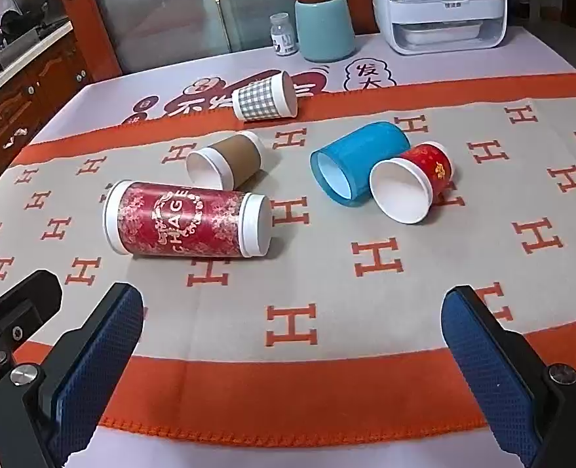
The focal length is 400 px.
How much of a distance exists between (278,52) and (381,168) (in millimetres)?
533

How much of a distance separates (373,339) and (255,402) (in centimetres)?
11.5

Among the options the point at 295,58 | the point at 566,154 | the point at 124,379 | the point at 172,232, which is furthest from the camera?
the point at 295,58

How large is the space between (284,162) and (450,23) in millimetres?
455

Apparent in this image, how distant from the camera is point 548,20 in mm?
2554

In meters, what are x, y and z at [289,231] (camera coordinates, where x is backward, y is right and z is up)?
(-0.454, 0.002, 0.003)

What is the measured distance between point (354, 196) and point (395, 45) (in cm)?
43.8

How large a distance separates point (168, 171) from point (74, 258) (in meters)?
0.19

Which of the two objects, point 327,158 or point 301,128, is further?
point 301,128

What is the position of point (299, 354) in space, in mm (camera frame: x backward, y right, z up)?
(-348, 10, -107)

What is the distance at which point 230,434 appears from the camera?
0.30 m

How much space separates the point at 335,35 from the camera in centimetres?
71.1

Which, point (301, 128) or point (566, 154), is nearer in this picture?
point (566, 154)

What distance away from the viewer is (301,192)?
49.3 cm

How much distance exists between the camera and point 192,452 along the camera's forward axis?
29.8cm

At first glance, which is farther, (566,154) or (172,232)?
(566,154)

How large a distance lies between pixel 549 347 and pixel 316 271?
0.792 ft

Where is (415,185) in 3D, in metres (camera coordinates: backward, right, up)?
(-0.394, 0.130, 0.047)

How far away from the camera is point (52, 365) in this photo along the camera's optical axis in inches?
3.16

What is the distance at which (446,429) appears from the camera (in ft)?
0.89

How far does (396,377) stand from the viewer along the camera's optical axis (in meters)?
0.31

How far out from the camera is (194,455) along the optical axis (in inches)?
11.64

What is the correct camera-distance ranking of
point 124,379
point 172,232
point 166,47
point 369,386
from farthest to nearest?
point 166,47 > point 172,232 > point 124,379 > point 369,386
